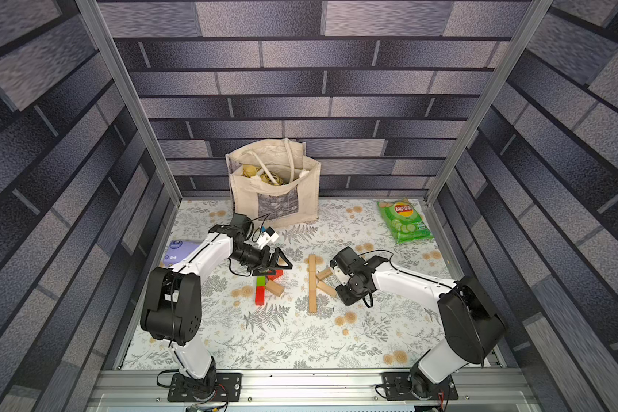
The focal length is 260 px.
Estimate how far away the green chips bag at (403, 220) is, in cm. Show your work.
True span ≈ 15.1 cm
Opposite edges: (388, 230), (418, 211)
Span in pixels = √((418 - 388)² + (230 - 211)²) = 36 px
Depth = focal length × true span / span in pixels = 260 × 15.1 / 36 = 109.1 cm
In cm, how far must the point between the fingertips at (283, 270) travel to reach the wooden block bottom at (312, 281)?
16.9
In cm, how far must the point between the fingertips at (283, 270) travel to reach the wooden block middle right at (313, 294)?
16.7
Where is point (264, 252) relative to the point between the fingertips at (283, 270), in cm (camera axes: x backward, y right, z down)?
6.9, -5.3, -6.5
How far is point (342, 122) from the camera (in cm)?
99.9
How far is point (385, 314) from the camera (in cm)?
89.0
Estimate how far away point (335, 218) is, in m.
1.166
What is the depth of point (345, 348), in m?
0.823
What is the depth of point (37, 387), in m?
0.580
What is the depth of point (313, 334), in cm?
85.3
